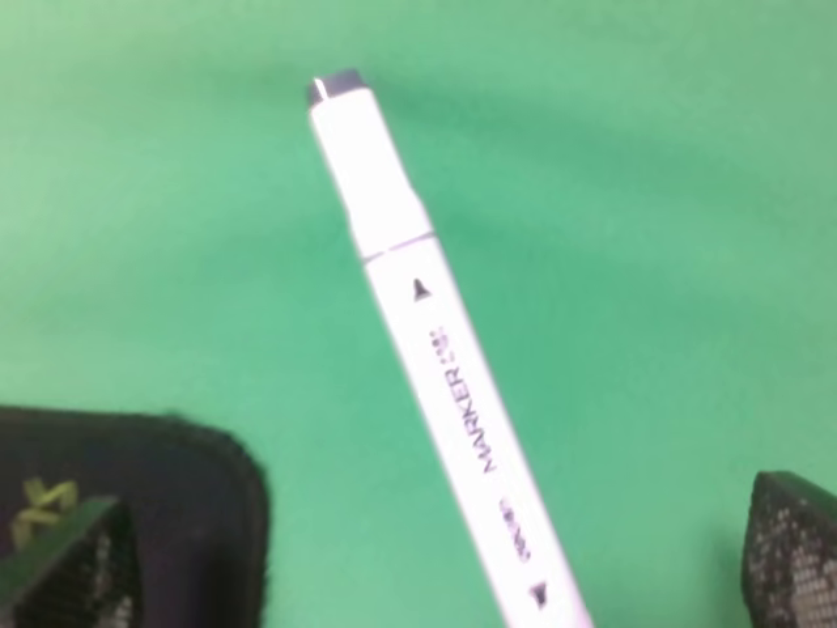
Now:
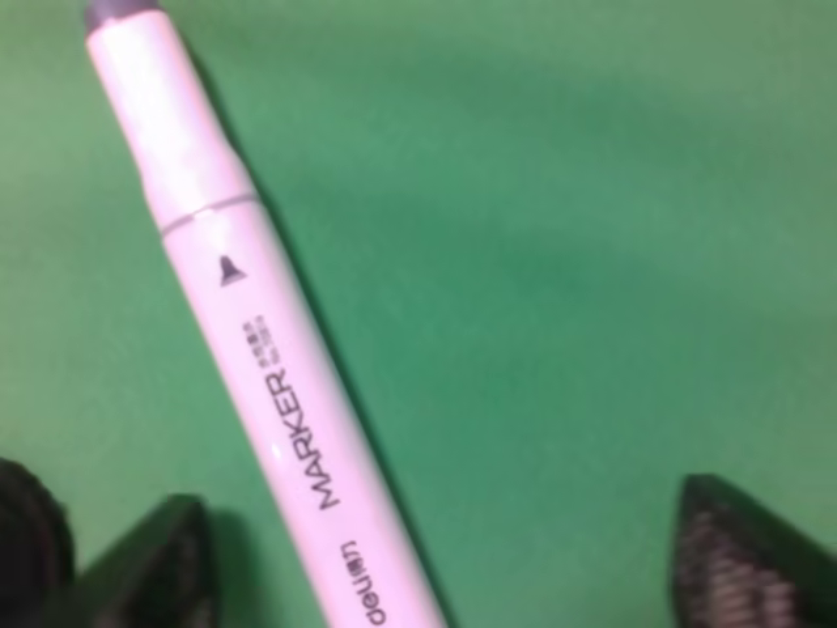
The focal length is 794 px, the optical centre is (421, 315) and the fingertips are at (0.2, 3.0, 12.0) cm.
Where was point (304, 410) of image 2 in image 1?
[472, 398]
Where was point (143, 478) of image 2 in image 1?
[329, 447]
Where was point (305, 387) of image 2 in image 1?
[473, 381]
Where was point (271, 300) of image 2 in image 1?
[449, 314]
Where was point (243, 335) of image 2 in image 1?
[430, 340]
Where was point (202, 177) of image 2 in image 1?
[399, 218]
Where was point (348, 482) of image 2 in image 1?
[503, 453]
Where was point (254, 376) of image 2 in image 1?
[436, 370]
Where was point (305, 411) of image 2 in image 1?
[473, 399]
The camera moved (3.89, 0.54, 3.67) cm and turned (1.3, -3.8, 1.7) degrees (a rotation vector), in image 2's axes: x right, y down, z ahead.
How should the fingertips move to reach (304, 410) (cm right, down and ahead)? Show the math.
Same point in image 1: (472, 398)
Lens distortion: small
With the camera's turn undone = (472, 398) rotated by (-1.3, 3.8, -1.7) degrees = (528, 415)
Shift in x = 528 - 304 = 224 px
Pixels from centre = 528 - 421 = 107 px
Depth = (focal length * move right - pixels from centre * move ahead) / shift = (794 * 3.89 - 107 * 3.67) / 224 = (3088.66 - 392.69) / 224 = 2695.97 / 224 = 12.0 cm
Right of the camera = (x - centre x) * depth / focal length = (304 - 421) * 12.0 / 794 = -1.8 cm
Down from the camera = (y - centre y) * depth / focal length = (410 - 315) * 12.0 / 794 = 1.4 cm
From the fingertips = (right, down, depth) - fingertips = (-1.8, 1.4, 12.0) - (0.2, 3.0, 12.0) = (-2.0, -1.6, 0.0) cm
If I closed now, would that point be between the fingertips? maybe
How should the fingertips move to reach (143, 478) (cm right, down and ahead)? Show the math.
Same point in image 1: (329, 447)
Lens distortion: small
With the camera's turn undone = (329, 447) rotated by (-1.3, 3.8, -1.7) degrees = (386, 467)
Shift in x = 386 - 143 = 243 px
Pixels from centre = 386 - 421 = -35 px
Depth = (focal length * move right - pixels from centre * move ahead) / shift = (794 * 3.89 - (-35) * 3.67) / 243 = (3088.66 - (-128.45)) / 243 = 3217.11 / 243 = 13.2 cm
Right of the camera = (x - centre x) * depth / focal length = (143 - 421) * 13.2 / 794 = -4.6 cm
Down from the camera = (y - centre y) * depth / focal length = (478 - 315) * 13.2 / 794 = 2.7 cm
From the fingertips = (right, down, depth) - fingertips = (-4.6, 2.7, 13.2) - (0.2, 3.0, 12.0) = (-4.8, -0.3, 1.2) cm
If I closed now, would that point be between the fingertips? maybe
